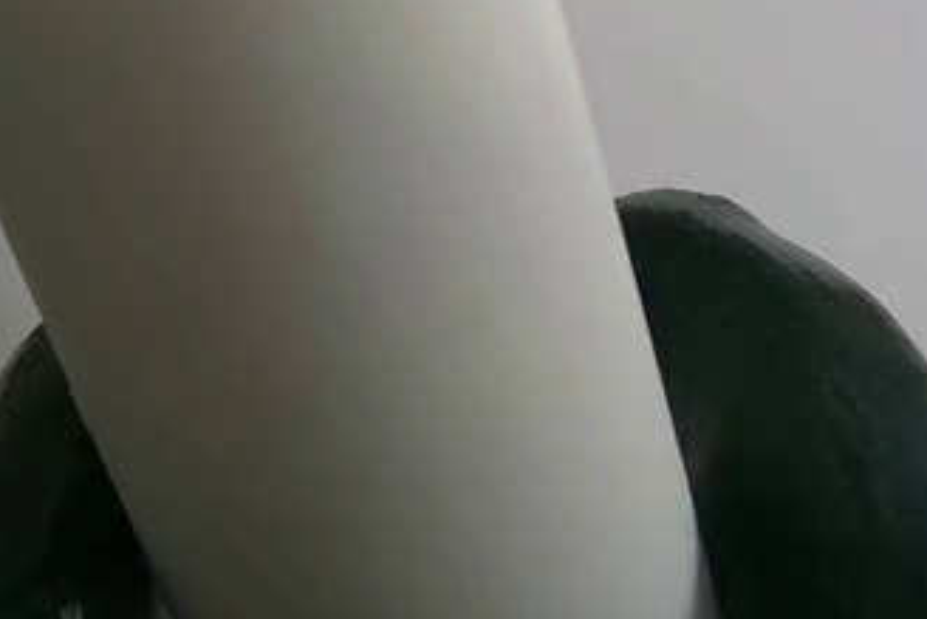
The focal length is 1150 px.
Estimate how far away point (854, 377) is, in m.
0.062
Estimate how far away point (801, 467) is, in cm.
6.0
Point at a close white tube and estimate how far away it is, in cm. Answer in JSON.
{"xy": [128, 1], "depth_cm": 5.5}
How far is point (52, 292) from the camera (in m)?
0.062
